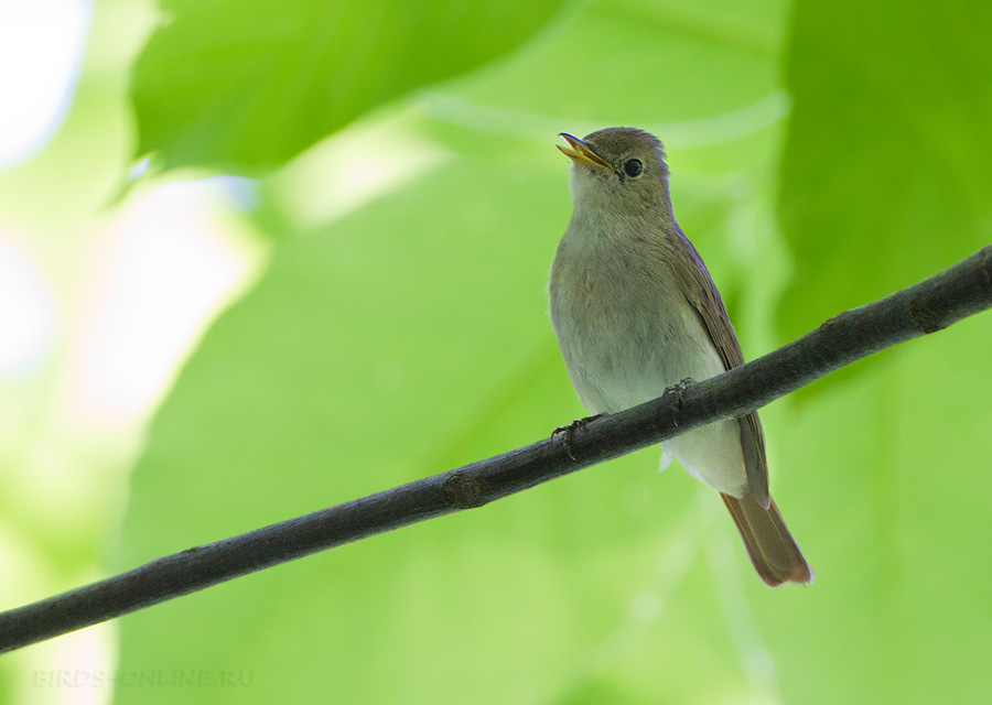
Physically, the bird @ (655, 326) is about 0.123 metres in length.
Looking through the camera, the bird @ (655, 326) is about 0.382 metres away.
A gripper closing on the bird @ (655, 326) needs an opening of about 0.042 metres.
